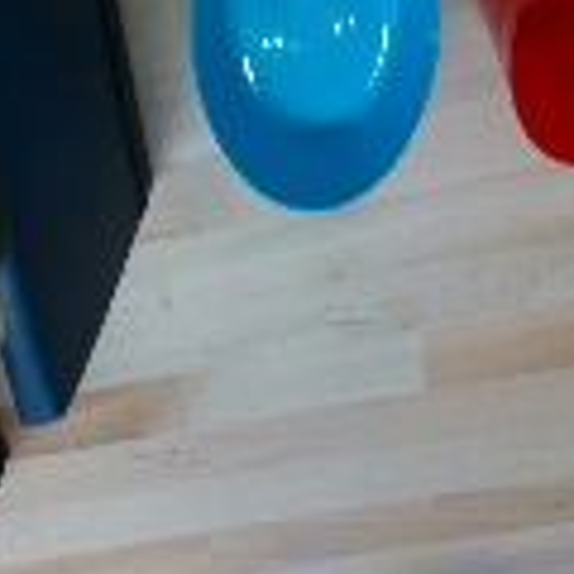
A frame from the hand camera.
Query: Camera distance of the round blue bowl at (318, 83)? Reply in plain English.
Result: I'd estimate 318 mm.
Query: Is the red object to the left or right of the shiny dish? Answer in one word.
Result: Right
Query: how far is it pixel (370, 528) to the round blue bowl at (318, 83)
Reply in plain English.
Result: It comes to 251 mm.
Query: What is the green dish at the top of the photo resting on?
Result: The dish is blue, not green, and it rests on a wooden surface.
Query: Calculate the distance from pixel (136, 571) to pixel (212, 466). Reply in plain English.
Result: Just about 100 mm.
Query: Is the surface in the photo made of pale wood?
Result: Yes, it is a pale wooden surface made of joined strips.
